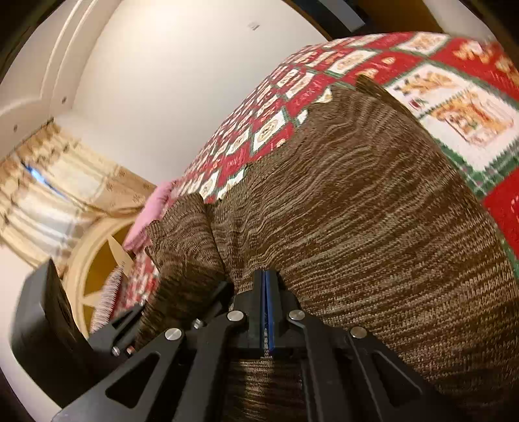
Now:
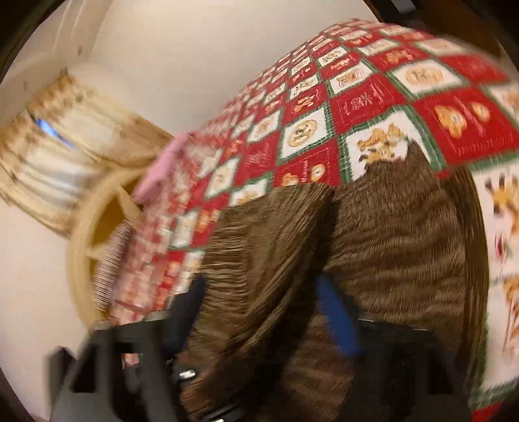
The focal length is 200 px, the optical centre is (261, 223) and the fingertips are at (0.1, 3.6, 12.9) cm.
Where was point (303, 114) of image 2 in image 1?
[267, 120]
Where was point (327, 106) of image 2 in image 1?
[284, 107]
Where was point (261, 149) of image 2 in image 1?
[237, 154]
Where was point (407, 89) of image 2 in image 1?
[336, 73]
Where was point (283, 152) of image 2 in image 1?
[254, 147]
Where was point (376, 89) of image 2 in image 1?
[316, 82]
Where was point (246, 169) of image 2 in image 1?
[226, 172]
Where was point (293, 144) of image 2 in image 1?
[261, 140]
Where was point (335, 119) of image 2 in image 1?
[290, 112]
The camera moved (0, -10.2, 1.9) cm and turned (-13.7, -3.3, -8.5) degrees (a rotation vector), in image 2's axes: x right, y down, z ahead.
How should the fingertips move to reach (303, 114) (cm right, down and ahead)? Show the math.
Same point in image 1: (267, 120)
Lens distortion: significant, but it mostly cancels in the depth
With the camera's turn undone = (267, 120) rotated by (13.7, 3.3, 8.5) degrees = (303, 52)
Parallax in y = 52 - 114 = -62 px
Pixels from centre = 52 - 223 = -171 px
Depth = (focal length * move down - pixels from centre * move ahead) / parallax = (200 * (-10.2) - (-171) * 1.9) / (-62) = (-2040 - (-324.9)) / (-62) = -1715.1 / (-62) = 27.7 cm
Right of the camera ≈ 6.6 cm
Down from the camera ≈ -17.3 cm
Offset = (right, down, depth) - fingertips = (6.6, -17.3, 27.7) - (0.1, 3.6, 12.9) = (6.5, -20.9, 14.8) cm
Between the fingers? no
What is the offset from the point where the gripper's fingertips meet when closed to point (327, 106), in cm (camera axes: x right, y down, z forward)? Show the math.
Same point in image 1: (284, 107)
Lens distortion: significant, but it mostly cancels in the depth
With the camera's turn undone = (284, 107) rotated by (13.7, 3.3, 8.5) degrees = (326, 36)
Parallax in y = 36 - 106 = -70 px
Pixels from centre = 36 - 223 = -187 px
Depth = (focal length * move down - pixels from centre * move ahead) / parallax = (200 * (-10.2) - (-187) * 1.9) / (-70) = (-2040 - (-355.3)) / (-70) = -1684.7 / (-70) = 24.1 cm
Right of the camera ≈ 9.4 cm
Down from the camera ≈ -16.9 cm
Offset = (right, down, depth) - fingertips = (9.4, -16.9, 24.1) - (0.1, 3.6, 12.9) = (9.3, -20.5, 11.2) cm
Between the fingers? no
